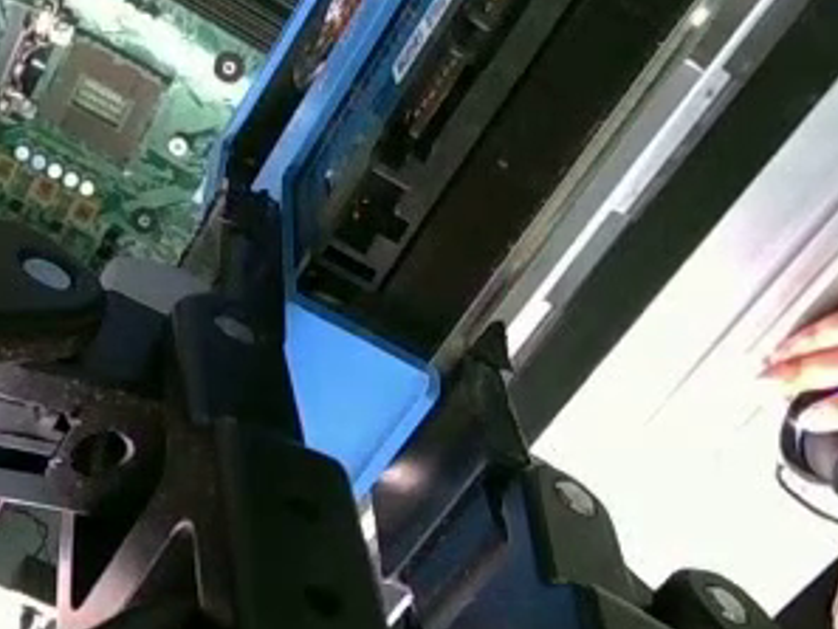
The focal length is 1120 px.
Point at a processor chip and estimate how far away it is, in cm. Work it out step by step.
Location: (102, 100)
Endpoints: (56, 74), (147, 124)
Size in the image = √((147 - 56)² + (124 - 74)²) = 104 px
Actual size ≈ 4.1 cm
Depth = focal length · actual size / size in the image = 1120 · 4.1 / 104 = 44.2 cm
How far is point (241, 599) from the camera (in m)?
0.079
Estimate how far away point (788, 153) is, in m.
0.462
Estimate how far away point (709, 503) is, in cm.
55.5
